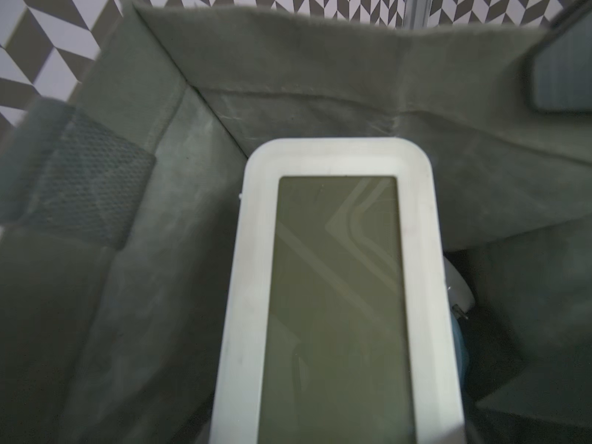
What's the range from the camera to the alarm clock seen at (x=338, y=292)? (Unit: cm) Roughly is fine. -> 8
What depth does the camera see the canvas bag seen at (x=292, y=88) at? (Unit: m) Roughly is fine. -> 0.10
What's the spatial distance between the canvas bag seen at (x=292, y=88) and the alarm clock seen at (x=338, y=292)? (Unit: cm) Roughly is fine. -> 8
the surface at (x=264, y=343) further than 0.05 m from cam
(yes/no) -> yes
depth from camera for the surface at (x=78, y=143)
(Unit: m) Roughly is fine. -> 0.08
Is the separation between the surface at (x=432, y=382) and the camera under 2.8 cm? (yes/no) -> no
